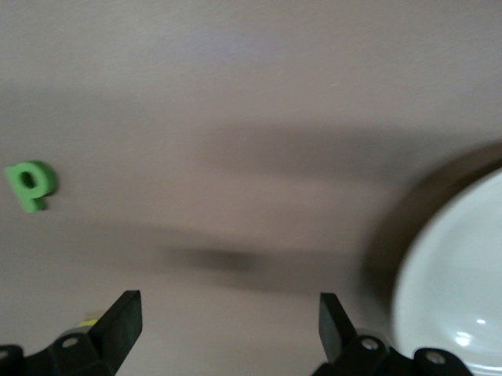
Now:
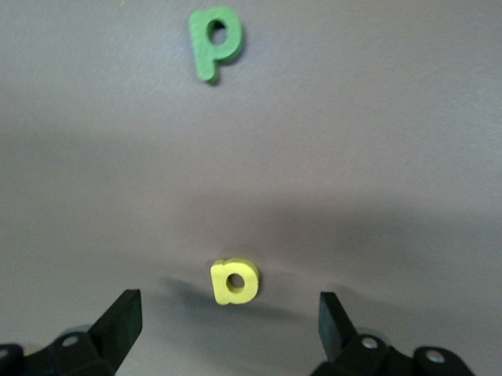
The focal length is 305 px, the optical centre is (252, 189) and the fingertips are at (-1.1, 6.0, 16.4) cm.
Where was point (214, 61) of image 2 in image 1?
[32, 199]
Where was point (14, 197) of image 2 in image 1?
out of view
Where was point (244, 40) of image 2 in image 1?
[55, 178]
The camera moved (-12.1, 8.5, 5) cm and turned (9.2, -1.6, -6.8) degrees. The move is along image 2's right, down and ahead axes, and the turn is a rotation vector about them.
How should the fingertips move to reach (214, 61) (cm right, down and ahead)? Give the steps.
Same point in image 1: (32, 199)
Lens distortion: small
Corrected for the turn = (32, 199) rotated by (-9.2, 1.6, 6.8) degrees = (40, 222)
Parallax in x = 40 − 214 = -174 px
Pixels from centre = 40 − 252 = -212 px
Depth = (focal length × move right − pixels from centre × move ahead) / parallax = (305 × (-12.1) − (-212) × 5) / (-174) = (-3690.5 − (-1060)) / (-174) = -2630.5 / (-174) = 15.1 cm
Right of the camera = (x − centre x) × depth / focal length = (214 − 252) × 15.1 / 305 = -1.9 cm
Down from the camera = (y − centre y) × depth / focal length = (61 − 189) × 15.1 / 305 = -6.3 cm
From the fingertips = (right, down, depth) − fingertips = (-1.9, -6.3, 15.1) − (-1.1, 6.0, 16.4) = (-0.8, -12.3, -1.3) cm
Is that point where the fingertips would close? no
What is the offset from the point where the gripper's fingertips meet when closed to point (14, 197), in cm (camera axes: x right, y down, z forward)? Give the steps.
Same point in image 1: out of view, so can't triangulate
Depth by eye ≈ 17.8 cm
Right of the camera ≈ -14.1 cm
Down from the camera ≈ 0.5 cm
From the fingertips = (right, down, depth) − fingertips = (-14.1, 0.5, 17.8) − (-1.1, 6.0, 16.4) = (-13.0, -5.5, 1.4) cm
Is that point where the fingertips would close? no
